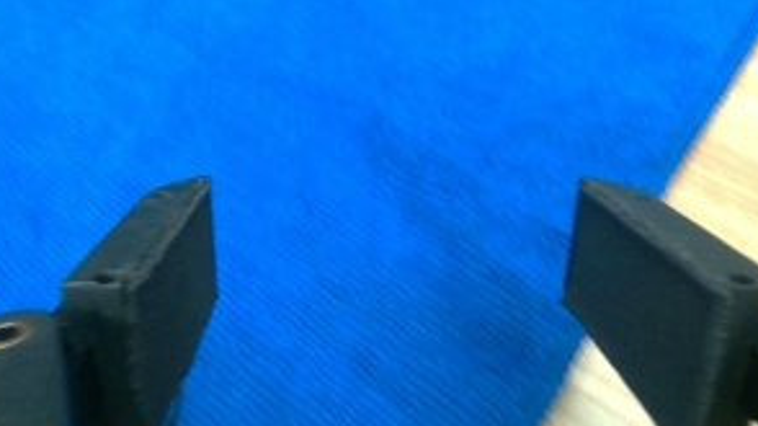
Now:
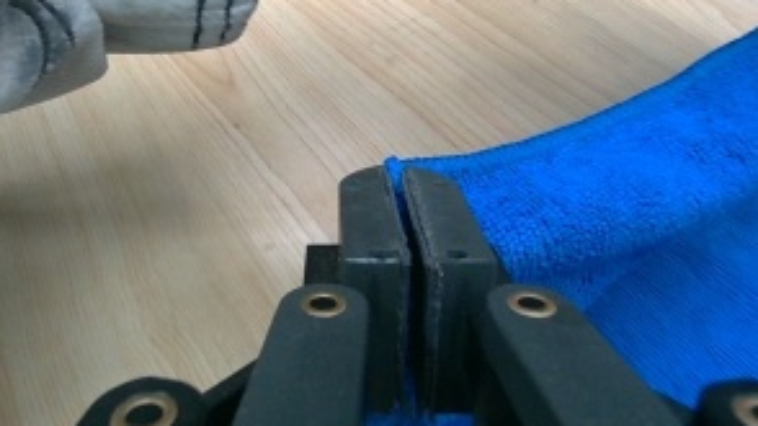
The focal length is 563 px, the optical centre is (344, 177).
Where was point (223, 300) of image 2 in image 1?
out of view
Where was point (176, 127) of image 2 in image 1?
out of view
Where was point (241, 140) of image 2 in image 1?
out of view
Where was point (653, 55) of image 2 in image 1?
out of view
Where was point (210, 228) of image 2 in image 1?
out of view
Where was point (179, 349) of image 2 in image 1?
out of view
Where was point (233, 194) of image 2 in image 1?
out of view
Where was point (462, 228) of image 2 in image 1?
on the gripper
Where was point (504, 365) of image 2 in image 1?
on the gripper
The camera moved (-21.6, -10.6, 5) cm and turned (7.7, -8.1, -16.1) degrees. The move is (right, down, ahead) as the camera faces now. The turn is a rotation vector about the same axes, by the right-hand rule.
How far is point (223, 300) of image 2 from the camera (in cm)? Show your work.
Match in image 1: out of view, so can't triangulate
Depth by eye ≈ 18.7 cm
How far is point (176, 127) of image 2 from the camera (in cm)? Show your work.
Match in image 1: out of view, so can't triangulate
Depth by eye ≈ 24.2 cm
